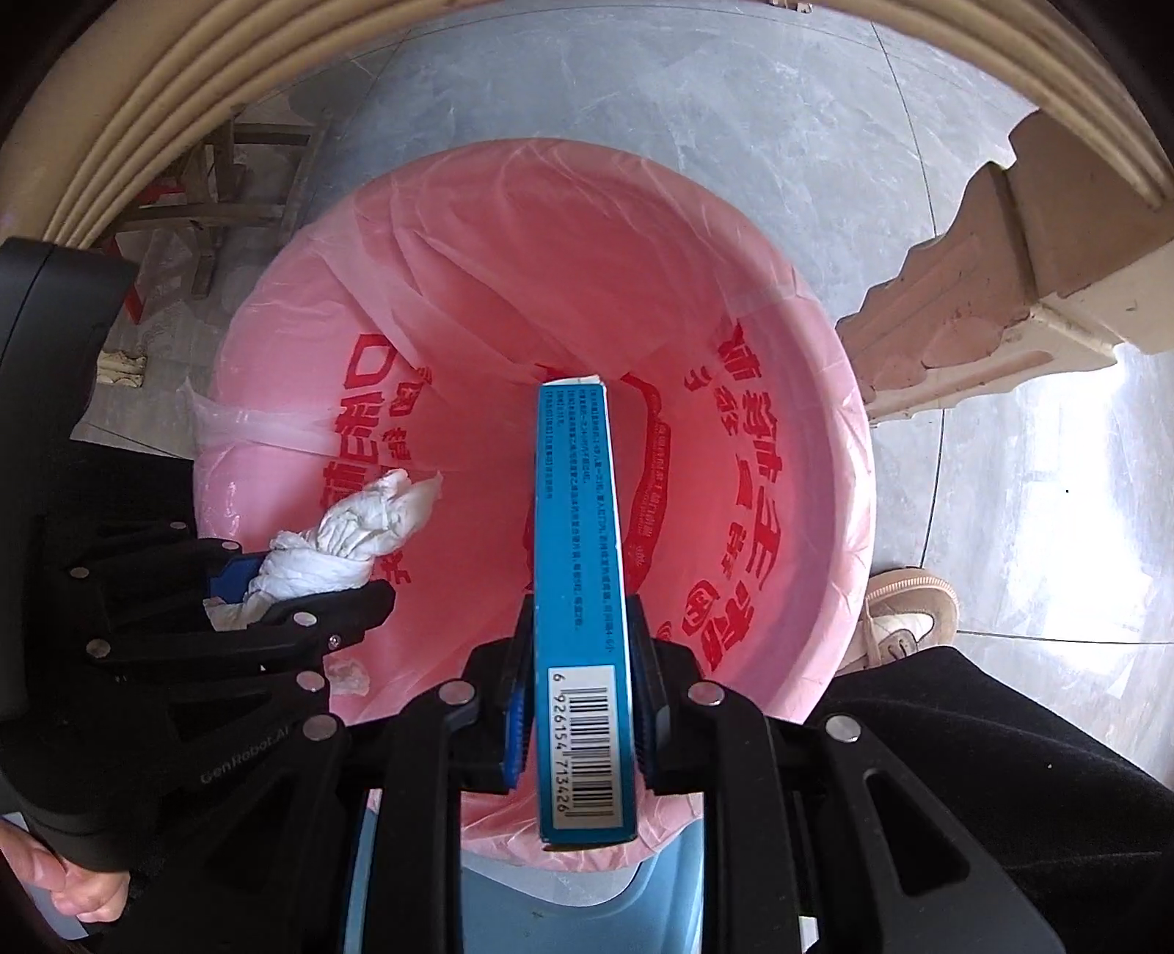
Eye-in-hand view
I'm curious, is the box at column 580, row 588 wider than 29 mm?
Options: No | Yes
No
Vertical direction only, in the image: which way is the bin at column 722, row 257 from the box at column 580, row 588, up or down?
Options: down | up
up
